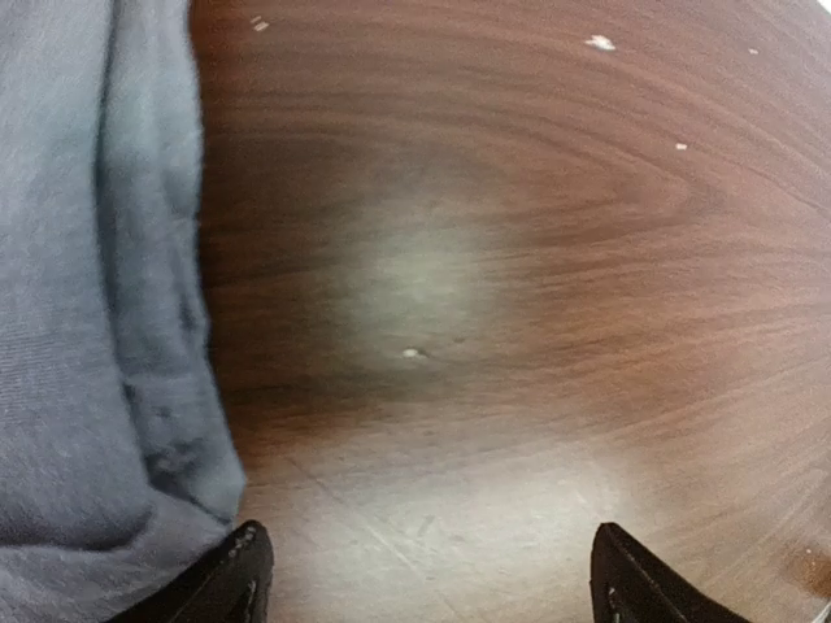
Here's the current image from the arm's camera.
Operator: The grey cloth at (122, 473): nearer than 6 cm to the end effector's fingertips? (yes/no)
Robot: No.
